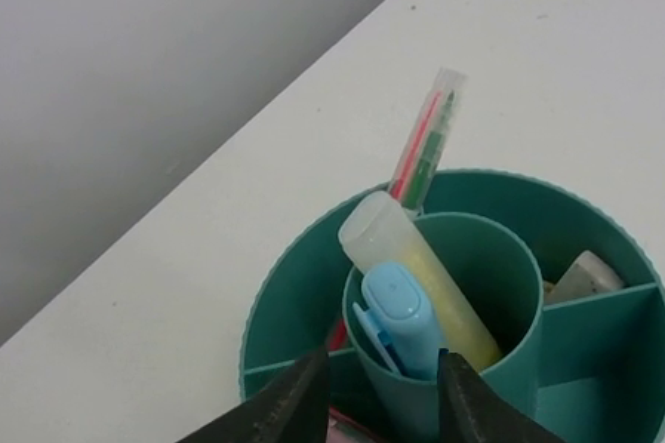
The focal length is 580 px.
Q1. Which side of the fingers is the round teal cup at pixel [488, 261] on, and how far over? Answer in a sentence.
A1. The off-center distance of the round teal cup at pixel [488, 261] from the gripper centerline is 0.036 m right.

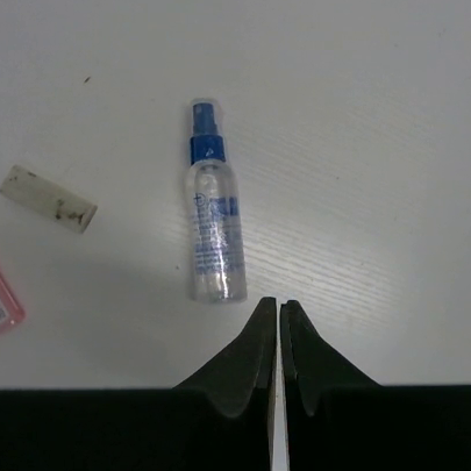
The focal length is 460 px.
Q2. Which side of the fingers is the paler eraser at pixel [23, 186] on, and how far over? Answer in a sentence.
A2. The off-center distance of the paler eraser at pixel [23, 186] from the gripper centerline is 0.160 m left.

